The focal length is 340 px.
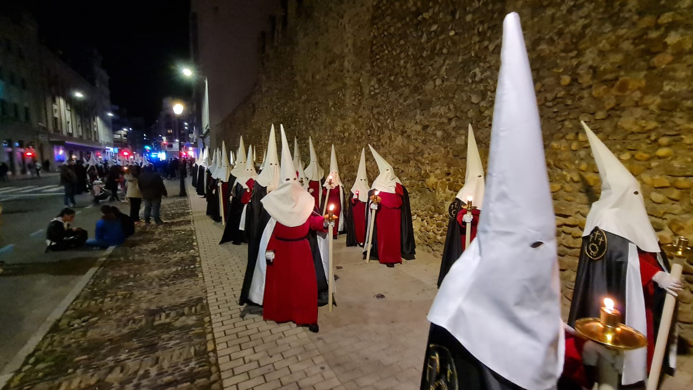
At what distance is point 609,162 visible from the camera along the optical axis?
283 cm

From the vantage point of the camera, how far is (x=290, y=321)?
4224mm

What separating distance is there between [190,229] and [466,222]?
787 centimetres

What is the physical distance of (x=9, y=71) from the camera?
28.4 metres

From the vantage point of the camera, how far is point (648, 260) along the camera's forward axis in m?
2.77

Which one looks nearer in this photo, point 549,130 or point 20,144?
point 549,130

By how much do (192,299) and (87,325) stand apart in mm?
1225

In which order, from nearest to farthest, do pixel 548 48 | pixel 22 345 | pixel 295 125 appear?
1. pixel 22 345
2. pixel 548 48
3. pixel 295 125

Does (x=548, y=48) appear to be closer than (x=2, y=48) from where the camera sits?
Yes

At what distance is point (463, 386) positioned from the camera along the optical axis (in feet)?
4.90

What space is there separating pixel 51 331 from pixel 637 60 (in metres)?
7.36

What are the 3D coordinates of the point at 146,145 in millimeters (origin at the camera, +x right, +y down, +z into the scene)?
(-42343, -10408, 71130)

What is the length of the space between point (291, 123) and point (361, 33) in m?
6.08

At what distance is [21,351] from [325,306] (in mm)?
3362

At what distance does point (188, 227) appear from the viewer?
32.5 feet

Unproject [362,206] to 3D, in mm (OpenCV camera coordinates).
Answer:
(343, 243, 7416)

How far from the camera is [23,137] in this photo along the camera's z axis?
29.5 metres

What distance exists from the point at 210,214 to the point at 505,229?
11176 millimetres

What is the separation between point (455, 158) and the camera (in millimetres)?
6193

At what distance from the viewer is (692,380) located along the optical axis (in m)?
3.02

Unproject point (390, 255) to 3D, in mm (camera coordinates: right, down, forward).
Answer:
(825, 1153, 6383)

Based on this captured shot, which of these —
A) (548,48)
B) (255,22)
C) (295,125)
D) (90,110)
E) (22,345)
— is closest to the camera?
(22,345)

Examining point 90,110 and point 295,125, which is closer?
point 295,125
